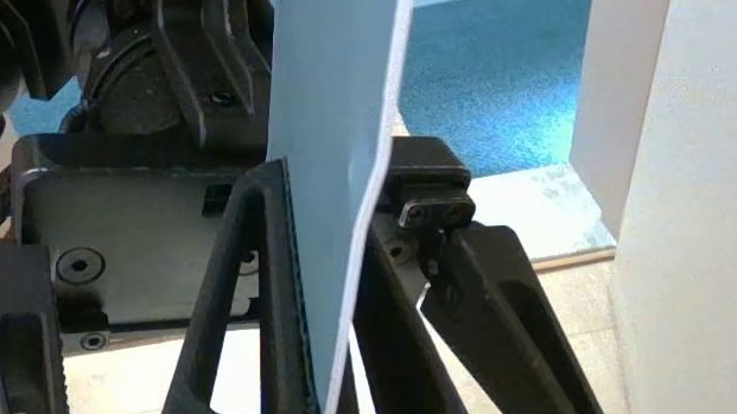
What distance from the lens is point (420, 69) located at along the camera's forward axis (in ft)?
5.786

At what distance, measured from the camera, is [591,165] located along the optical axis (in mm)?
1345

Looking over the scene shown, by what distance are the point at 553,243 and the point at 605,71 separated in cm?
27.4

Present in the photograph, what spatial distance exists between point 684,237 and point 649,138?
0.196m

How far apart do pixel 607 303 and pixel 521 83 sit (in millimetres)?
603

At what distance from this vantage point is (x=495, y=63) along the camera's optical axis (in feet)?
5.695

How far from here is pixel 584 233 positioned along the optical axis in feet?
4.295

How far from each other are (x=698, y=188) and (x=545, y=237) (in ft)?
1.625

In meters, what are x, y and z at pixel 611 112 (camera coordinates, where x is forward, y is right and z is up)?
(1.224, 0.348, 0.139)

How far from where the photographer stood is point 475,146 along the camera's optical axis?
1527 millimetres

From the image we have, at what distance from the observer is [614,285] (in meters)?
1.199

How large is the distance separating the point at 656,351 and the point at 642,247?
15.0 cm

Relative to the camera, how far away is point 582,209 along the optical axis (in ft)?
4.436

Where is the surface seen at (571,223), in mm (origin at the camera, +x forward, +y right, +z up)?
(1331, 319, -28)

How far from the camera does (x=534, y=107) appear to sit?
160.0 cm

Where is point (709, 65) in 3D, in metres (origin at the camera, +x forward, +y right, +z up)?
(0.801, 0.314, 0.133)

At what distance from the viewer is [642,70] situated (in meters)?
1.102
